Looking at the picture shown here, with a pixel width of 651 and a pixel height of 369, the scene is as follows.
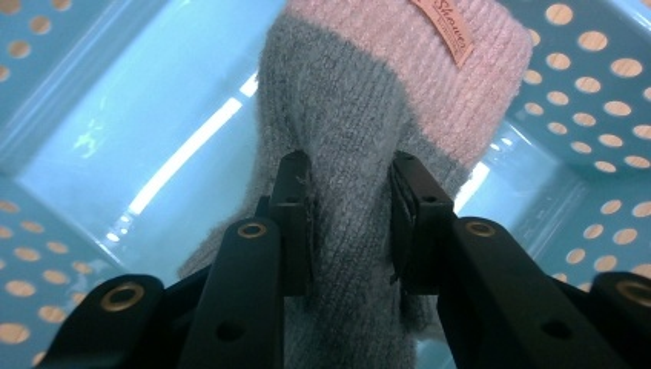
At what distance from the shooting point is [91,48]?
0.172 m

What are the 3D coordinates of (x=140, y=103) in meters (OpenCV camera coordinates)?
(-0.096, -0.042, 0.173)

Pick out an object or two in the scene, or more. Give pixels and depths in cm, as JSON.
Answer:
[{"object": "sock", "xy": [369, 116], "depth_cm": 9.8}]

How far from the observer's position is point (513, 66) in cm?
11.7

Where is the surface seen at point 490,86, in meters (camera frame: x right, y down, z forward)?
(0.059, -0.034, 0.117)

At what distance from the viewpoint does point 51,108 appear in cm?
17.0

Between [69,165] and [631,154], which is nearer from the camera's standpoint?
[631,154]

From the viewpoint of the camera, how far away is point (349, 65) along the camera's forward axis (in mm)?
102

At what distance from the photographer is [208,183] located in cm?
17.3

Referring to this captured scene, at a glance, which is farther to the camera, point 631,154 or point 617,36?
point 631,154

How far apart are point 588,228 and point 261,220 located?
172 millimetres

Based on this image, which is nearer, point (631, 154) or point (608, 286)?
point (608, 286)

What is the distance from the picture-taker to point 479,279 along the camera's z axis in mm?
60

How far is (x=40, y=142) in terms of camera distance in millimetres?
169

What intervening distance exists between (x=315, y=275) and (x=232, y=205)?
0.311ft

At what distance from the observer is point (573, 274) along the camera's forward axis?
15.7 centimetres

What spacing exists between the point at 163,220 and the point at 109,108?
6.5 centimetres
